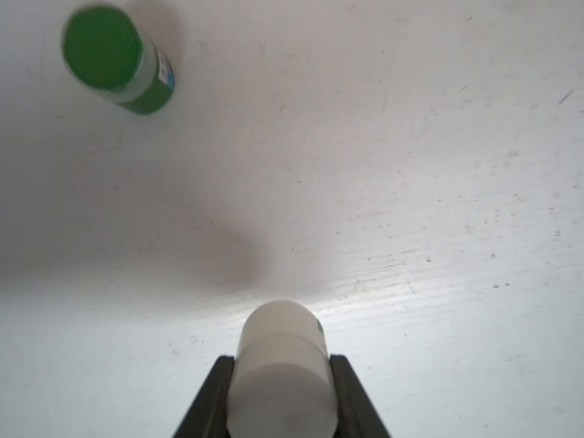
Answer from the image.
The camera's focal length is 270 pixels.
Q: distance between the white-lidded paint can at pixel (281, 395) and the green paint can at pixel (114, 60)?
5.0 in

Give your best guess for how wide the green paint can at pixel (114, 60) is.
1.2 in

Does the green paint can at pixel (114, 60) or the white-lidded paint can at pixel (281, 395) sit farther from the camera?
the green paint can

